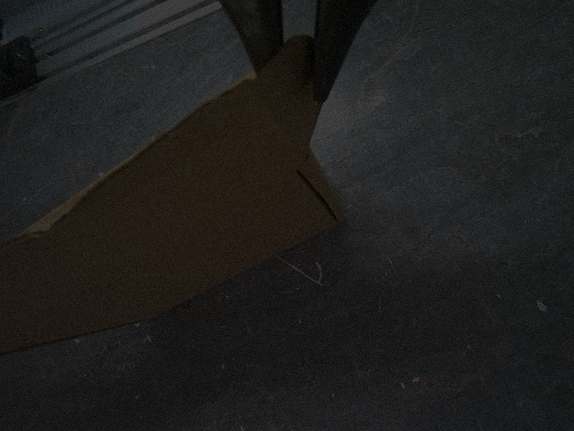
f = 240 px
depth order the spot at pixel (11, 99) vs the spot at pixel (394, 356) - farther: the spot at pixel (11, 99)
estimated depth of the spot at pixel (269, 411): 269mm
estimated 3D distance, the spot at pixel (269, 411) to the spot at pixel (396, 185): 275mm
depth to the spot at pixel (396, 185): 248mm
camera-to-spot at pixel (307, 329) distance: 263mm
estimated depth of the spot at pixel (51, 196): 387mm
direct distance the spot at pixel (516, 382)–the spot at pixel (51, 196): 622mm
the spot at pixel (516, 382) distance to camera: 206mm
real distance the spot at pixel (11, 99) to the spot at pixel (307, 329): 582mm
